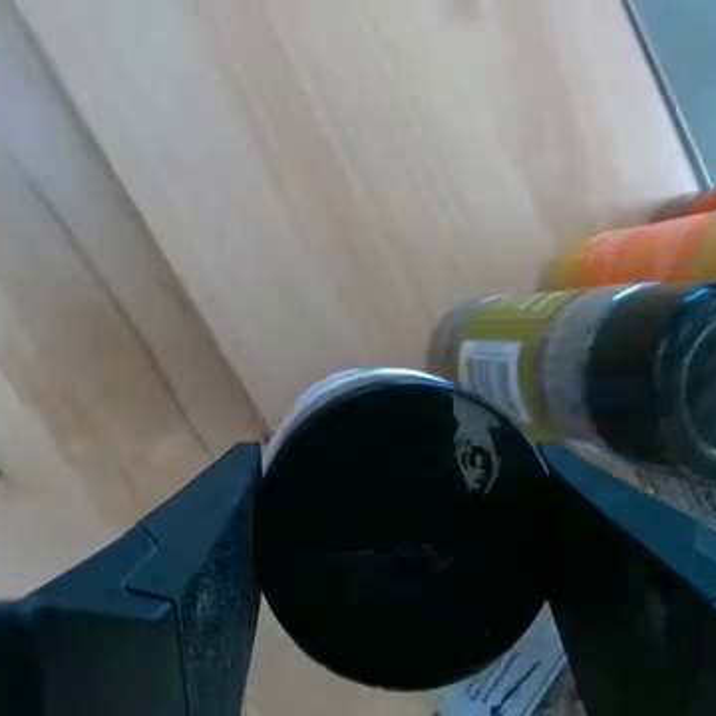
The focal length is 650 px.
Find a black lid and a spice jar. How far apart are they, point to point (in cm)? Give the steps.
Black lid: at (398, 545), depth ~ 8.9 cm
Spice jar: at (647, 370), depth ~ 13.4 cm
Gap across the image ~ 6.1 cm
Depth gap = 13.4 - 8.9 = 4.5 cm
Total distance = sqrt(gap across the image**2 + depth gap**2) = sqrt(6.1**2 + 4.5**2) = 7.6 cm
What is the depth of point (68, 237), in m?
0.233
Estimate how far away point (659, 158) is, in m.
0.249
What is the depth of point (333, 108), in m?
0.214
